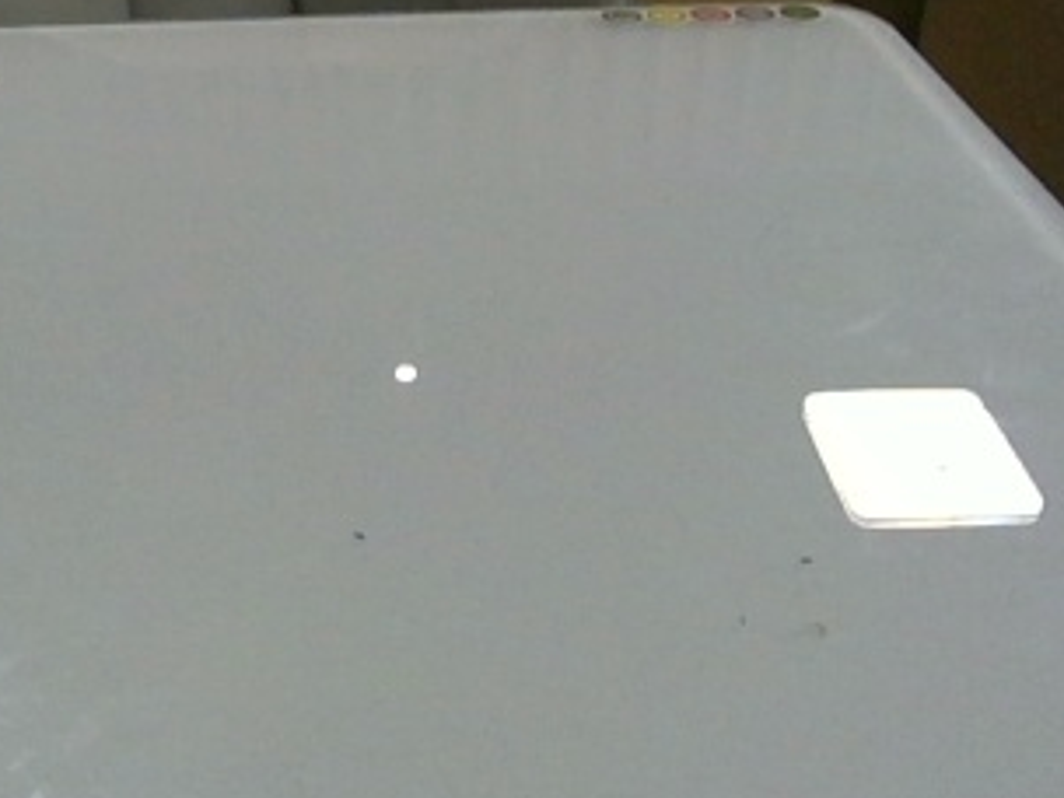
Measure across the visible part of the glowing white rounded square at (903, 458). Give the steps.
Real size ≈ 7.3 cm
Edge pixels: (824, 458), (1020, 458)
Size in the image = 1020 − 824 = 196 px
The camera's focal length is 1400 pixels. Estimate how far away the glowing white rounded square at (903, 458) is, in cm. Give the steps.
Distance from the camera = focal length × real size ÷ size in the image = 1400 × 7.3 ÷ 196 = 52.1 cm
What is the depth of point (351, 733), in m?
0.41
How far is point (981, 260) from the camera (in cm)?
64.2
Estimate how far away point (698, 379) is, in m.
0.57
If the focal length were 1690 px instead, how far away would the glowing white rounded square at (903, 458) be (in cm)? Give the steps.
Distance from the camera = focal length × real size ÷ size in the image = 1690 × 7.3 ÷ 196 = 62.9 cm
